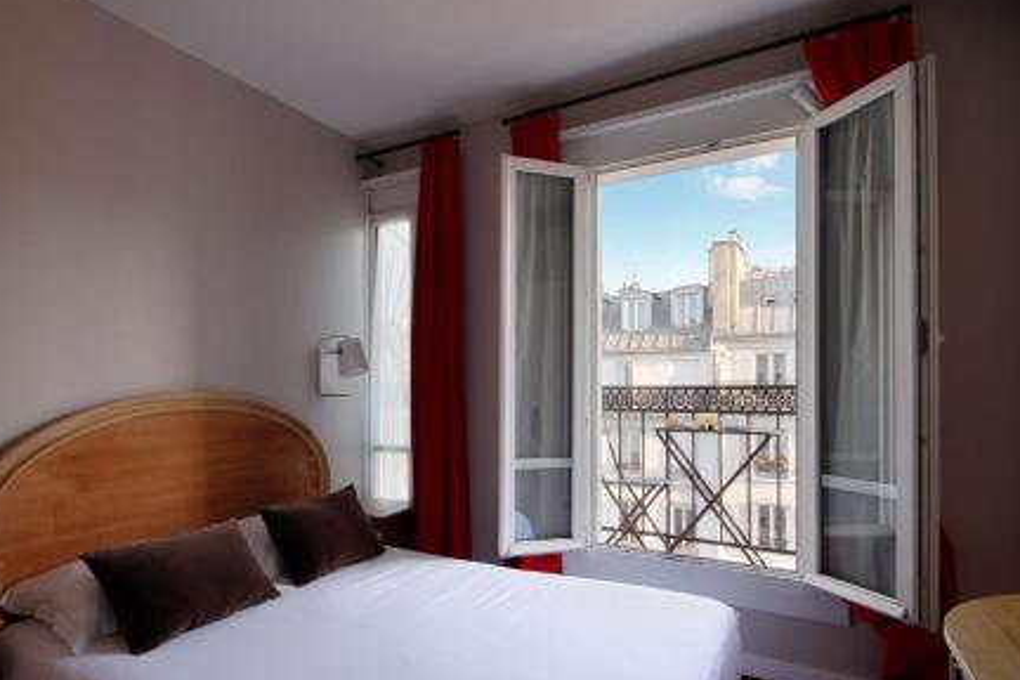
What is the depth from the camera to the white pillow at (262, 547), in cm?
245.2
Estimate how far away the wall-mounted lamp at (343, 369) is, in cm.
330.8
